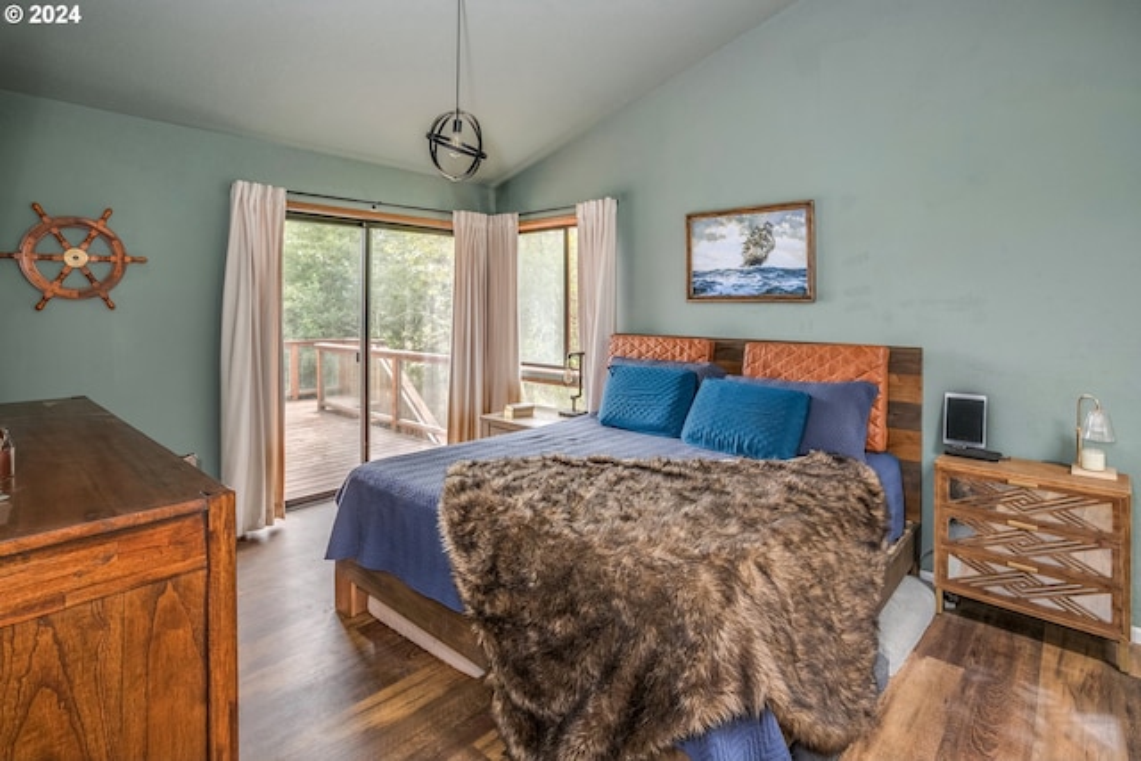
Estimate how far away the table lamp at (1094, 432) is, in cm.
247.7
